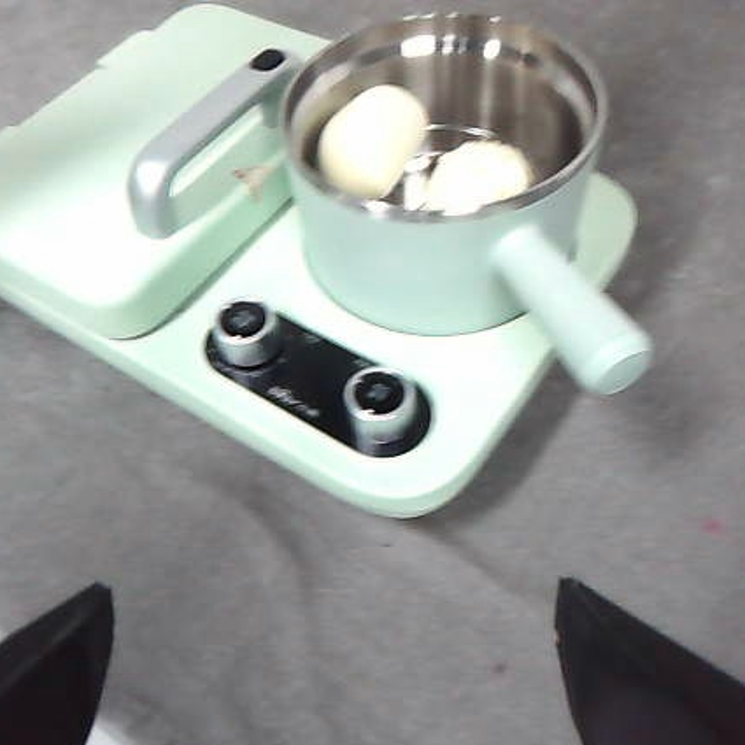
1. pointing line of jaws within 40 millimetres of the black control strip at (x=302, y=381)
Return a boolean.
False
2. In gripper-forward terms, how far away is the black control strip at (x=302, y=381) from the tips? Reply in plain English.
It's 280 millimetres.
